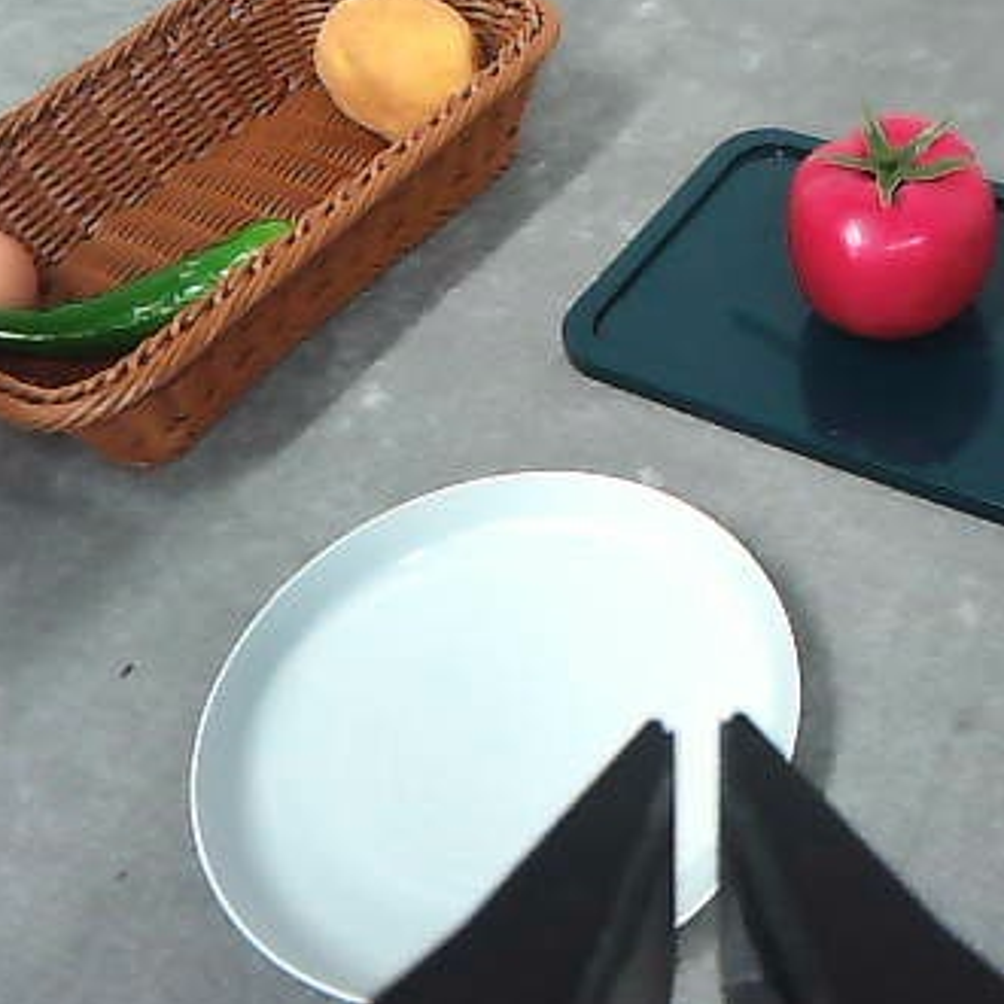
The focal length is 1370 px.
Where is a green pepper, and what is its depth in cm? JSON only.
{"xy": [92, 327], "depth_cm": 52.8}
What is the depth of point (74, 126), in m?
0.61
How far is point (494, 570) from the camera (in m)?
0.46
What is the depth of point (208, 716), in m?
0.42
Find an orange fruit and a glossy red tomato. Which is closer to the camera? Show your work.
Orange fruit: pixel (400, 56), depth ≈ 58.5 cm
Glossy red tomato: pixel (892, 232), depth ≈ 46.6 cm
Compare the depths: 46.6 < 58.5
Closer: glossy red tomato
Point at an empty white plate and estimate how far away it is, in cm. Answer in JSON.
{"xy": [491, 716], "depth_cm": 42.7}
